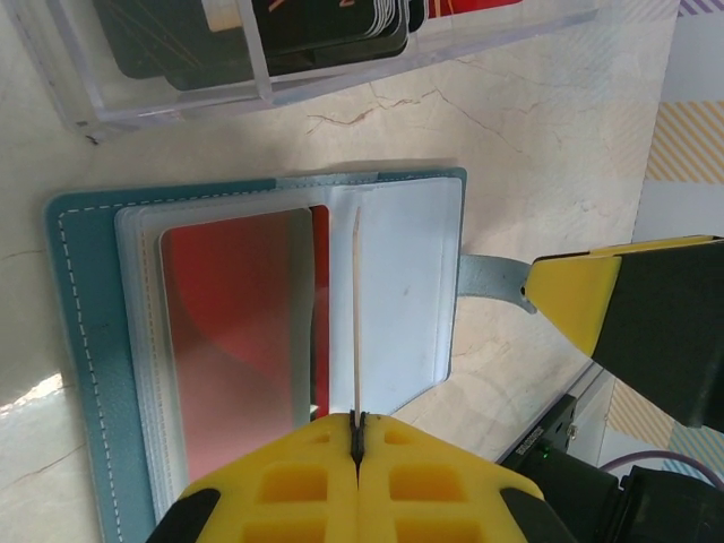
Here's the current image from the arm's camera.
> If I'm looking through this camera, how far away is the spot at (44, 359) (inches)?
The spot at (44, 359) has a depth from the camera of 3.8 inches.
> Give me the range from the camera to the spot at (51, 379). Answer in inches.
The spot at (51, 379) appears at a camera distance of 3.9 inches.
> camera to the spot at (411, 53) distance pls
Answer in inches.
The depth of the spot at (411, 53) is 6.4 inches.
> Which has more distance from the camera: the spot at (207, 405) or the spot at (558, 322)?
Depth comparison of the spot at (558, 322) and the spot at (207, 405): the farther is the spot at (558, 322).
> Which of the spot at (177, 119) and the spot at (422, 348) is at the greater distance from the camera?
Of the pair the spot at (177, 119) and the spot at (422, 348), the one farther out is the spot at (422, 348).
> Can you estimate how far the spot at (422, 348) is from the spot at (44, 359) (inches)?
The real-world distance between the spot at (44, 359) and the spot at (422, 348) is approximately 5.6 inches.
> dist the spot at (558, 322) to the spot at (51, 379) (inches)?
Measured point to point, the spot at (558, 322) and the spot at (51, 379) are 6.1 inches apart.
